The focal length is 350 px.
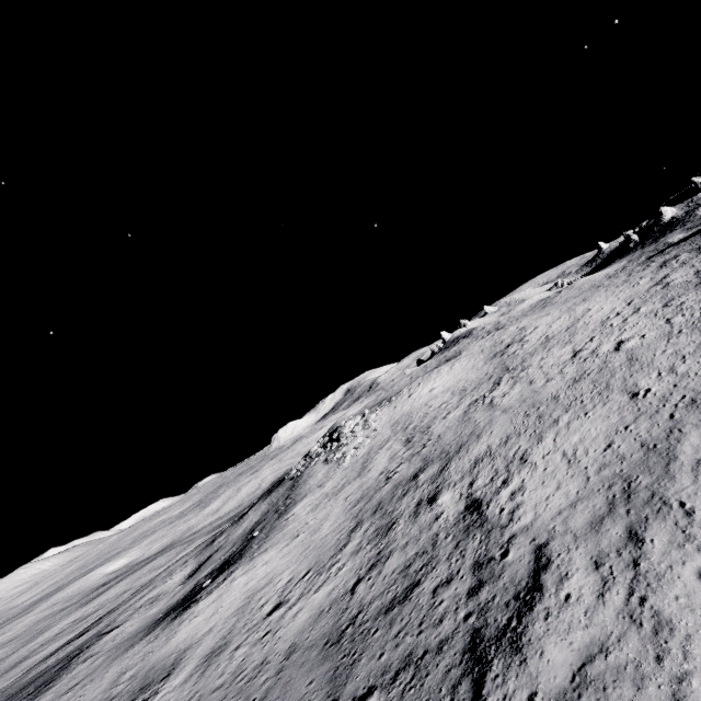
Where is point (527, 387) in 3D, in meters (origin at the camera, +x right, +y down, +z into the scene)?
(12.99, 2.69, 25.73)

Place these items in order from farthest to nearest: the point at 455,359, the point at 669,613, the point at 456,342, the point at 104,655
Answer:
the point at 456,342 > the point at 455,359 > the point at 104,655 > the point at 669,613

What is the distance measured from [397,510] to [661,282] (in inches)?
1125

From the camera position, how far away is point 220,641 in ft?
61.2

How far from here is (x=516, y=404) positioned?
24.2 m

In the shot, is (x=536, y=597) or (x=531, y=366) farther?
(x=531, y=366)

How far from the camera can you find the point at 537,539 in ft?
41.5

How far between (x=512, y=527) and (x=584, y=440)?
227 inches

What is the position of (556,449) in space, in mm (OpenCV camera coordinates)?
(10014, 4808, 17000)

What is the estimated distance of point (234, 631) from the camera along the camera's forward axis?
18797 millimetres

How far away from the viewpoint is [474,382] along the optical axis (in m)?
33.6

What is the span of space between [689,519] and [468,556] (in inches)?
284

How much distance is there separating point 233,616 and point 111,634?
17.9 m

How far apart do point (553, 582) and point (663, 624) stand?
2.91 metres

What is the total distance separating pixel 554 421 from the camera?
765 inches

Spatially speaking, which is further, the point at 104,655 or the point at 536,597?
the point at 104,655

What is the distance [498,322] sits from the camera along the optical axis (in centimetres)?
6247

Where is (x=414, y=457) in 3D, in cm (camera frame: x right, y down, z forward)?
(486, 810, 2659)

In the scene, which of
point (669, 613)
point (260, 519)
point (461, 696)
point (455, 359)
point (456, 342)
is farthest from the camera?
point (456, 342)

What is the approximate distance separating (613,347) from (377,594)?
21.1m

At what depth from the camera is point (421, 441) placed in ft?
93.6

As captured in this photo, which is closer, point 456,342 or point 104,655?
point 104,655

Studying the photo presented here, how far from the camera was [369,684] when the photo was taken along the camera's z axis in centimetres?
1083
